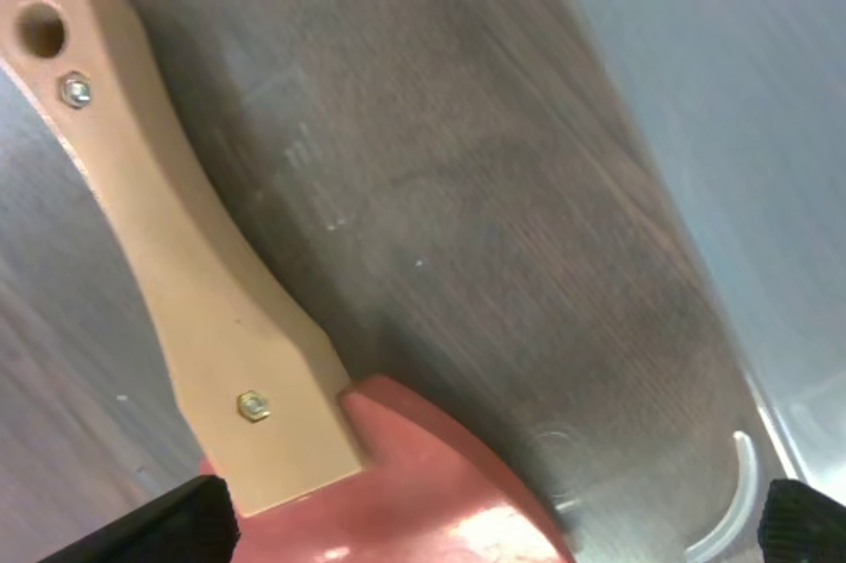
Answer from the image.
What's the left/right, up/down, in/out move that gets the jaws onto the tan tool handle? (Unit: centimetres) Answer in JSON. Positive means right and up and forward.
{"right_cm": -5.5, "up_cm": 1.4, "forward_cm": 3.4}
